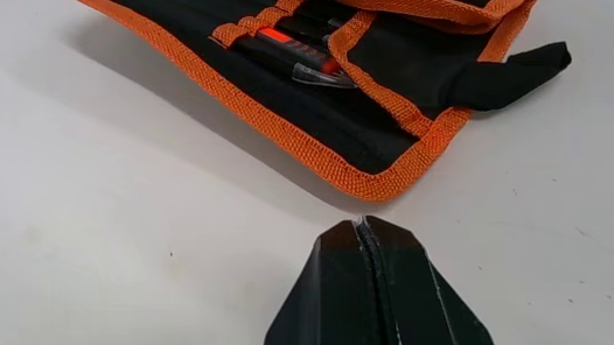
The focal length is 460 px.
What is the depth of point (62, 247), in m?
0.15
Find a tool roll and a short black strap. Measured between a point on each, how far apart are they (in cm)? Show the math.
Tool roll: pixel (357, 43), depth: about 19.9 cm
Short black strap: pixel (487, 86), depth: about 18.5 cm
Gap in the image plane: about 5.5 cm
Depth gap = 19.9 - 18.5 = 1.4 cm
Straight-line distance = sqrt(gap in the image plane^2 + depth gap^2) = sqrt(5.5^2 + 1.4^2) = 5.7 cm
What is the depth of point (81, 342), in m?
0.13
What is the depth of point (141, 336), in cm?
13.3
